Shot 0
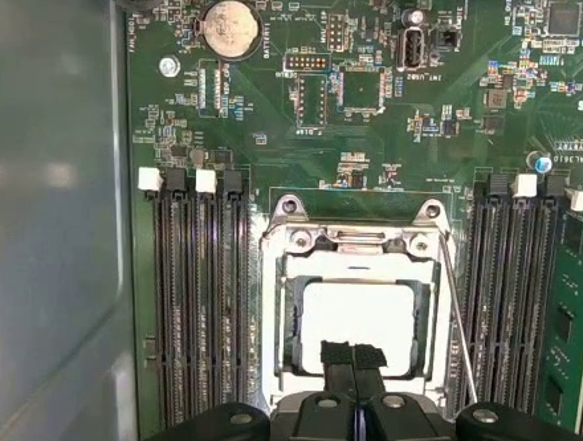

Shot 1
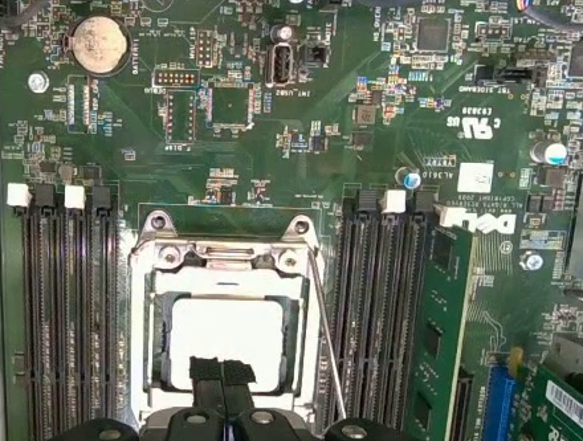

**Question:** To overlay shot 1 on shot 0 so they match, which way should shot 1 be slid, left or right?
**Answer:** Right.

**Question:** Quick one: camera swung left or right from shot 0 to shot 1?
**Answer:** Right.

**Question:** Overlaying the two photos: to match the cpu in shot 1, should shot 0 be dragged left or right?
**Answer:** Left.

